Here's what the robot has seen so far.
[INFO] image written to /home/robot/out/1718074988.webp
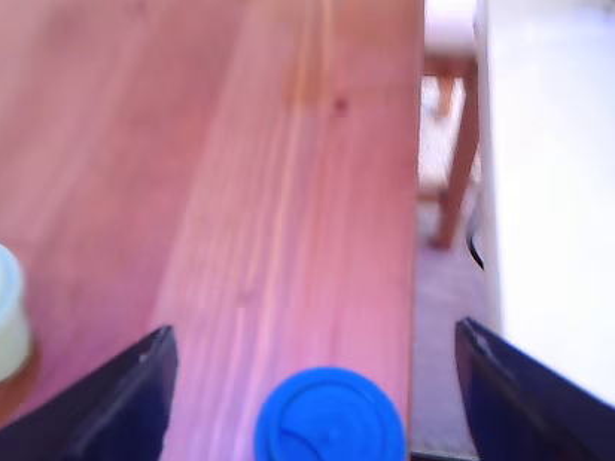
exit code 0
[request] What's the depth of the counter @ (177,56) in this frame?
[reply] roughly 29.9 centimeters
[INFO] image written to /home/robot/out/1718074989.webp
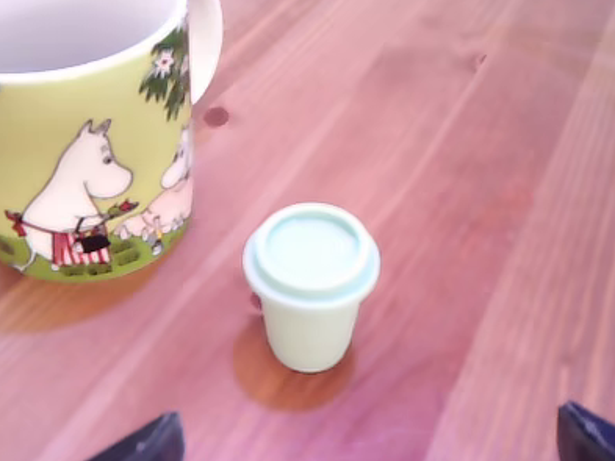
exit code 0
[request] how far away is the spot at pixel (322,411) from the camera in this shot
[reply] roughly 19.9 centimeters
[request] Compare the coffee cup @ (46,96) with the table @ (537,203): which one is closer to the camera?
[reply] the coffee cup
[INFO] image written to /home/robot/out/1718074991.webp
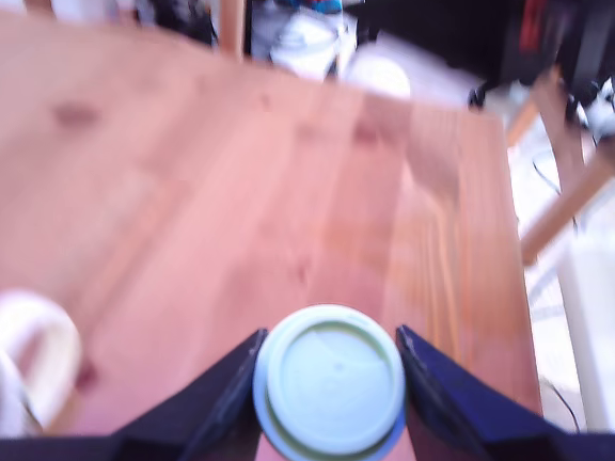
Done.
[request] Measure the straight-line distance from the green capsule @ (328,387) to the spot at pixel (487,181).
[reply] roughly 31.4 centimeters
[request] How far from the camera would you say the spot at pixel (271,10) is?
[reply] roughly 158.0 centimeters
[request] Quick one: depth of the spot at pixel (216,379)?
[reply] roughly 9.8 centimeters
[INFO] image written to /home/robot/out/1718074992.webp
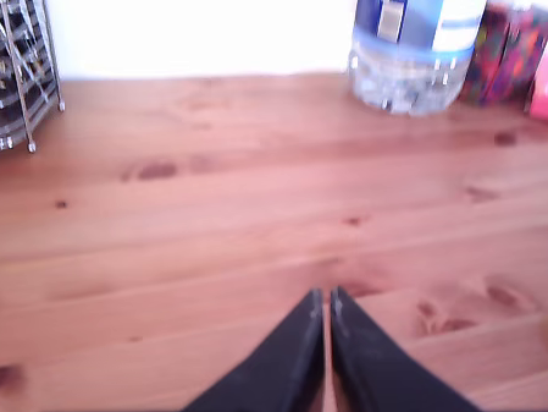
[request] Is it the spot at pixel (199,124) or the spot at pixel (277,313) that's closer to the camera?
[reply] the spot at pixel (277,313)
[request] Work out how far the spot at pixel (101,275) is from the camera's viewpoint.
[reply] roughly 41.7 centimeters
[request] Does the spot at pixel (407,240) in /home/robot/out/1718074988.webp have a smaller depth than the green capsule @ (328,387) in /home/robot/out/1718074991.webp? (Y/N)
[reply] N
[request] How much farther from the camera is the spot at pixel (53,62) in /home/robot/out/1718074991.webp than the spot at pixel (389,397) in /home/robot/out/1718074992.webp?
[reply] 35.6 centimeters
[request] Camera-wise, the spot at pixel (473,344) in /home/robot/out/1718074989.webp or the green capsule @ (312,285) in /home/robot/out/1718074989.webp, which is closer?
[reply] the green capsule @ (312,285) in /home/robot/out/1718074989.webp
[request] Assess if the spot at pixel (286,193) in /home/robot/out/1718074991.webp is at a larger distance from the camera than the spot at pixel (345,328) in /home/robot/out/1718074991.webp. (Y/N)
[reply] Y
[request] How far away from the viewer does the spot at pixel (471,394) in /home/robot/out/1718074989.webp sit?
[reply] roughly 20.5 centimeters
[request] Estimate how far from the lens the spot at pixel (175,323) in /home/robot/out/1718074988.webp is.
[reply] roughly 22.2 centimeters
